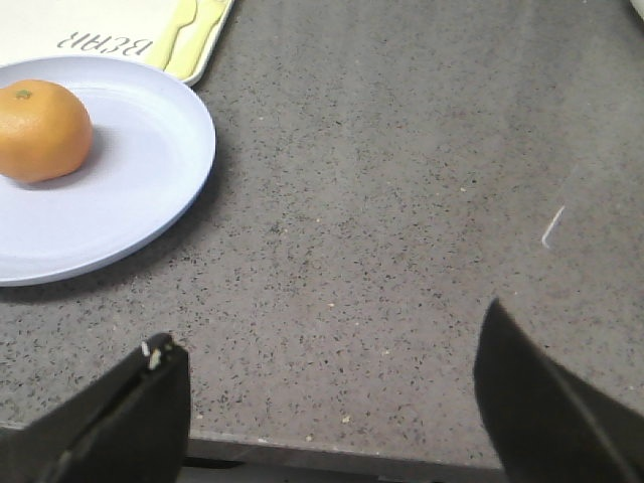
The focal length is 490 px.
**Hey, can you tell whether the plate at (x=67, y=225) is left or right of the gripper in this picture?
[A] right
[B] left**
[B]

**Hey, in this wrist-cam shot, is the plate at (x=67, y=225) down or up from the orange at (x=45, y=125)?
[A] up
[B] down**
[B]

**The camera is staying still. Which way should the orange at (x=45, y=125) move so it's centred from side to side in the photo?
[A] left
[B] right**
[B]

